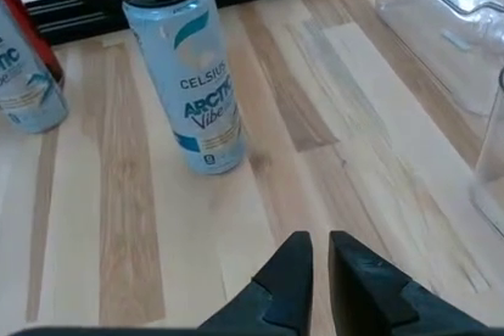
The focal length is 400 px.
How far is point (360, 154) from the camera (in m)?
0.351
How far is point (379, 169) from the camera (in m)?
0.338
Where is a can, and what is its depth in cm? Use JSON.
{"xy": [171, 10], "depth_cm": 23.2}
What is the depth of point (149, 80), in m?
0.445
